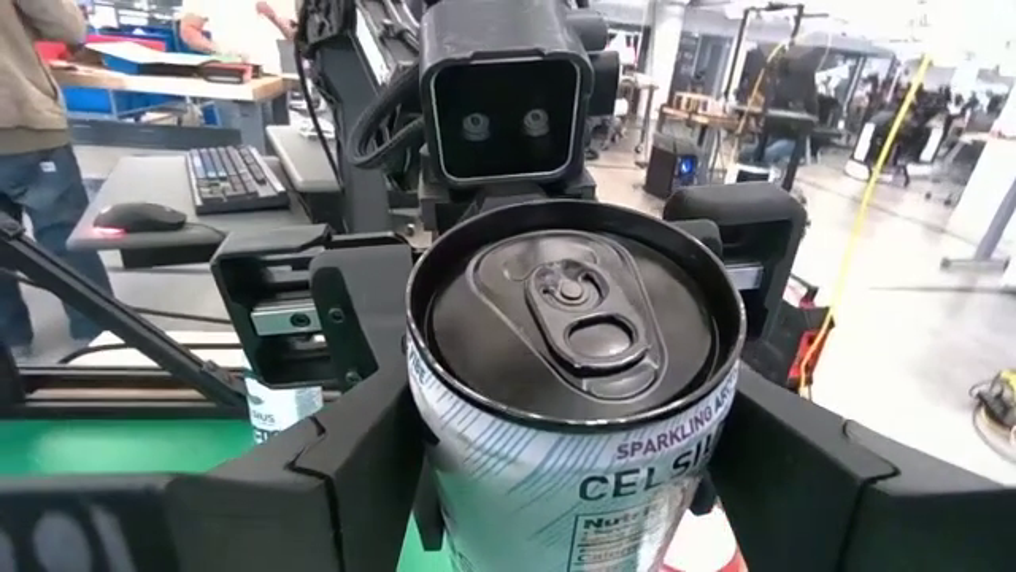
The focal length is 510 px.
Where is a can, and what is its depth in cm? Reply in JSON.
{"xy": [577, 310], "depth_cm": 8.6}
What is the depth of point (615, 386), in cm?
7.7
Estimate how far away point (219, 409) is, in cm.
51.0
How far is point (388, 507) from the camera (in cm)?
7.9
